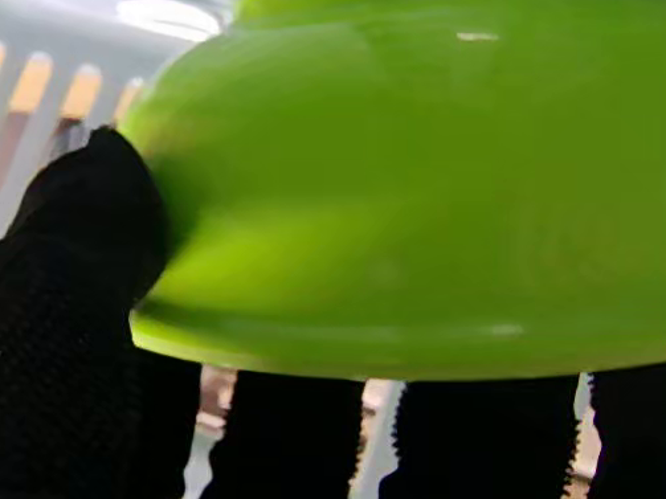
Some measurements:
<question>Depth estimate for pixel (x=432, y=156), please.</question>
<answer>about 3.7 in</answer>
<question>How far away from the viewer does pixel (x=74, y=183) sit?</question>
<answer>about 3.8 in</answer>
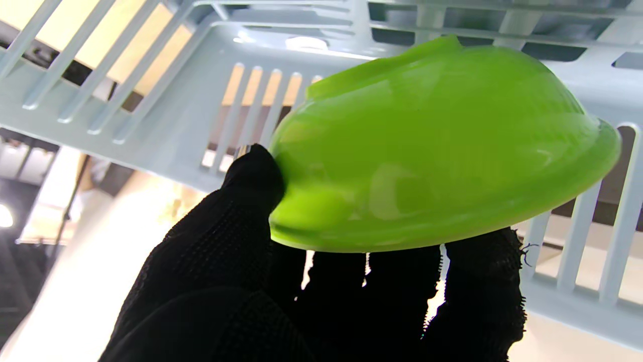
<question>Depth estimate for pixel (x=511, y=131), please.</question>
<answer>about 3.1 in</answer>
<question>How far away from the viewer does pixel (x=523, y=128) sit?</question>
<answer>about 3.1 in</answer>
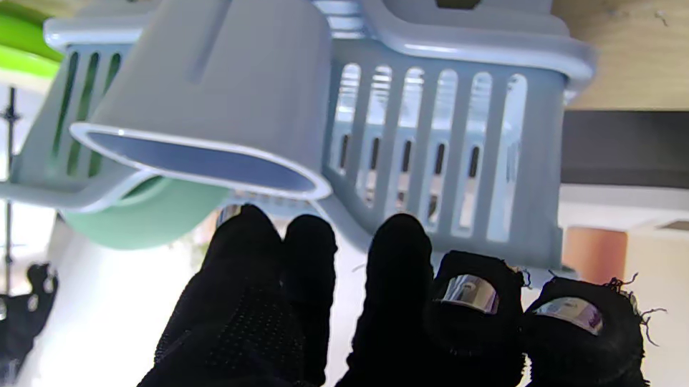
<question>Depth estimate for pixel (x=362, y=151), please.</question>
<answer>about 9.7 in</answer>
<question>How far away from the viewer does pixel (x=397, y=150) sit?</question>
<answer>about 9.5 in</answer>
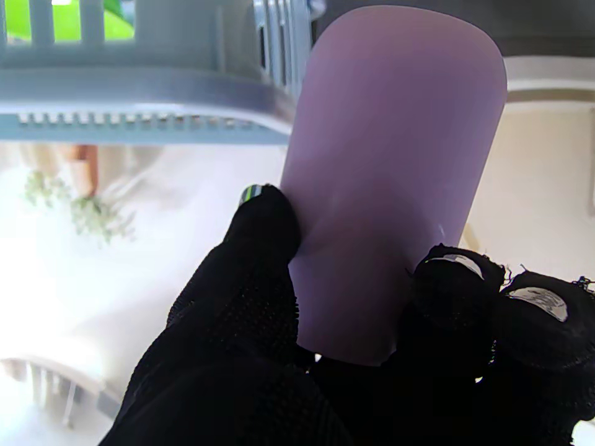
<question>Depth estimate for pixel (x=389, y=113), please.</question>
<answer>about 3.8 in</answer>
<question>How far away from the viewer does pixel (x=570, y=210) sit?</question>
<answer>about 12.8 in</answer>
